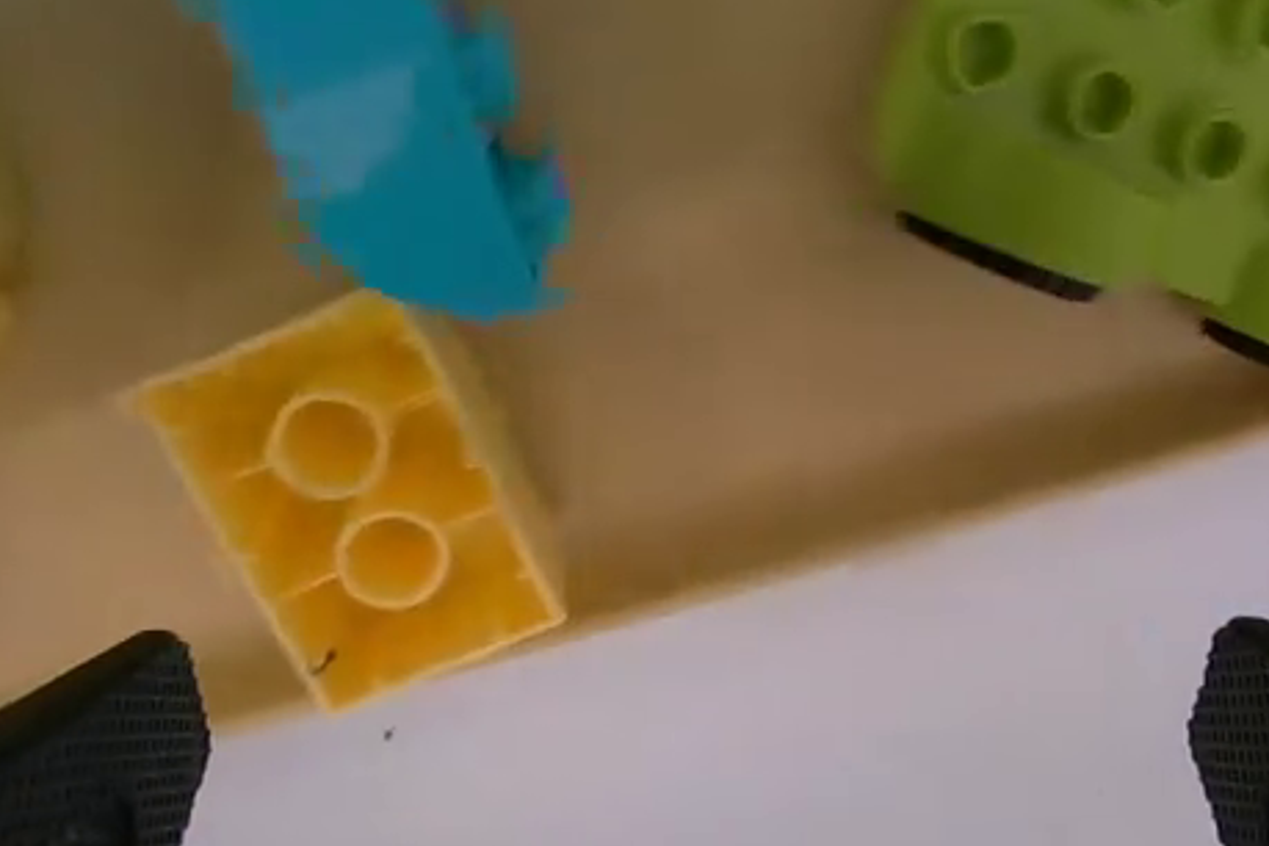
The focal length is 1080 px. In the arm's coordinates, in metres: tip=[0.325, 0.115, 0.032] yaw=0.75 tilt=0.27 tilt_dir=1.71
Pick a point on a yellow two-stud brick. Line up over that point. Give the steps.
Yellow two-stud brick: pixel (369, 493)
Where the gripper would land: (635, 444)
Gap right in the picture ≈ -0.033 m
Gap up in the picture ≈ 0.002 m
Picture right, in the arm's axes = (cos(yaw), sin(yaw)) = (cos(0.75), sin(0.75)) = (0.732, 0.682)
Picture up, in the arm's axes = (-sin(yaw), cos(yaw)) = (-0.682, 0.732)
Move = gap right * picture right + gap up * picture up = -0.033 * (0.732, 0.682) + 0.002 * (-0.682, 0.732) = (-0.026, -0.021) m
Goal = tip + move = (0.325, 0.115) + (-0.026, -0.021) = (0.299, 0.094) m
Distance to move = sqrt((-0.026)^2 + (-0.021)^2) = 0.033 m
Lined up before the move (within 0.02 m)? 0.033 >= 0.02, so no
